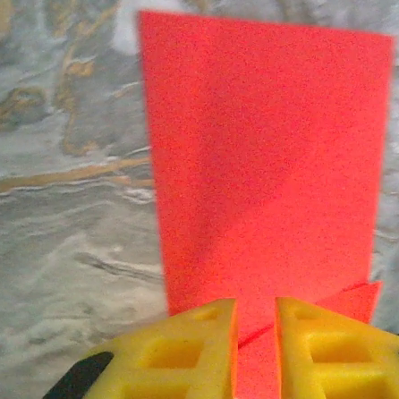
Please estimate the fingertips' distance from the paper at column 263, row 148.
A: 4.8cm
B: 8.1cm
C: 13.6cm

A

